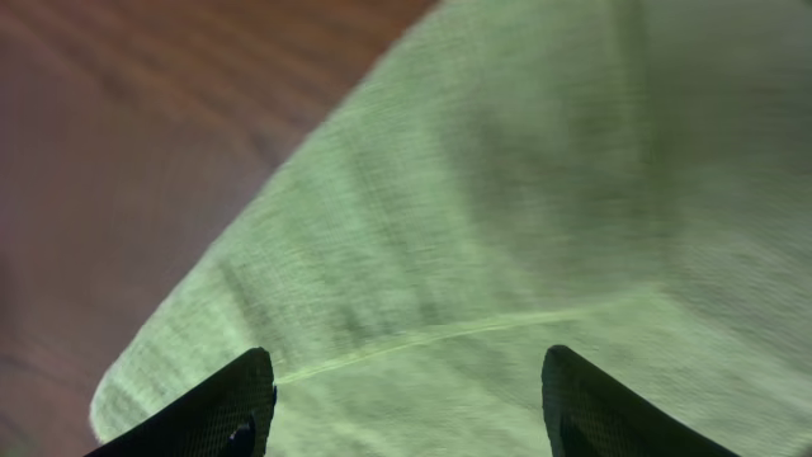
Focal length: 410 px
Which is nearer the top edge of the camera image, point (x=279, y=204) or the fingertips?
point (x=279, y=204)
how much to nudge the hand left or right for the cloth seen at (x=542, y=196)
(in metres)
right 0.051 m
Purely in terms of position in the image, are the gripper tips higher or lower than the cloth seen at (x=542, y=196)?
lower
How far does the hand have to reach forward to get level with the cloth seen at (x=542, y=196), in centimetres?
approx. 6.9 cm
